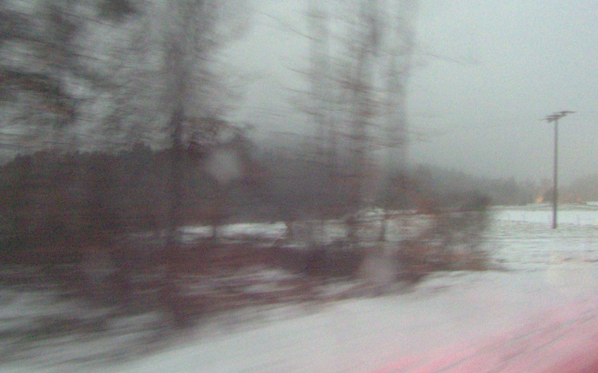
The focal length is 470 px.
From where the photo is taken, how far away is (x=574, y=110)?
52.7 metres

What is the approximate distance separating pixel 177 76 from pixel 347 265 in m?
8.06

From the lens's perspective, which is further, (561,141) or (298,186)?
(561,141)

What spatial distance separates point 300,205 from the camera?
46.8ft

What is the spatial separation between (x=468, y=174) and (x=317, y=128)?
4.70 meters

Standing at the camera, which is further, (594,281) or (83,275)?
(594,281)

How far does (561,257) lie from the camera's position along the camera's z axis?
64.7 feet

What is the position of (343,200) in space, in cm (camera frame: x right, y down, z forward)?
(115, 37, 1244)

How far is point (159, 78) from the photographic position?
17.4 feet

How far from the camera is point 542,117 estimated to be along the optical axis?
56.3m

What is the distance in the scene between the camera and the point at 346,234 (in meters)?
10.7

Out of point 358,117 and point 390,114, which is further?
point 358,117

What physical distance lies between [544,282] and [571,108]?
162 feet

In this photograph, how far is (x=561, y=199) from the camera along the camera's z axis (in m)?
53.8

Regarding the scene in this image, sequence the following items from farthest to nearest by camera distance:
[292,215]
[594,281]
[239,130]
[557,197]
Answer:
[557,197]
[239,130]
[292,215]
[594,281]

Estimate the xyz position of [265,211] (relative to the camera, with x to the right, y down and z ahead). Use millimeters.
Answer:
(-1048, 742, 14367)

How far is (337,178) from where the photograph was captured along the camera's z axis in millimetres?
12789

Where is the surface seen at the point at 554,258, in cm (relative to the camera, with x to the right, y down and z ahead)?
(986, 270, 1935)

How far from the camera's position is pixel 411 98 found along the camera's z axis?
11073 mm

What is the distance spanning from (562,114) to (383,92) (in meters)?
48.6

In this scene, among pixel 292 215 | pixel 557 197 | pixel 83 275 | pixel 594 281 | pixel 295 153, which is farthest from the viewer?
pixel 557 197

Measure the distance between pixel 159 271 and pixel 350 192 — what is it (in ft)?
17.2

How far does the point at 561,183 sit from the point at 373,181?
49.3 m
